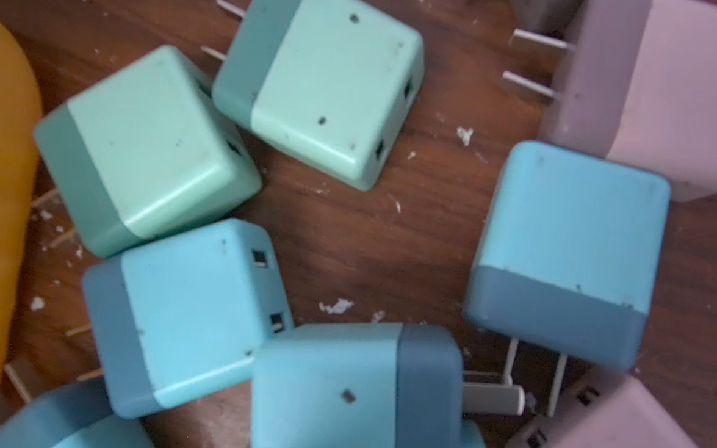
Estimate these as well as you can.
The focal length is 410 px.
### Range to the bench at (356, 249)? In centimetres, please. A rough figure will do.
14cm

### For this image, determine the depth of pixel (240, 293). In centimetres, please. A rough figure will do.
12cm

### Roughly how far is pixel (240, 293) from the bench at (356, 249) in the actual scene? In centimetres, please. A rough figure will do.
4cm

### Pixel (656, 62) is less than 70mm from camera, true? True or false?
false

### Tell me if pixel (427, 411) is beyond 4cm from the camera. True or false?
true

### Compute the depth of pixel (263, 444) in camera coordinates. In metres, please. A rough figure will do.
0.09m

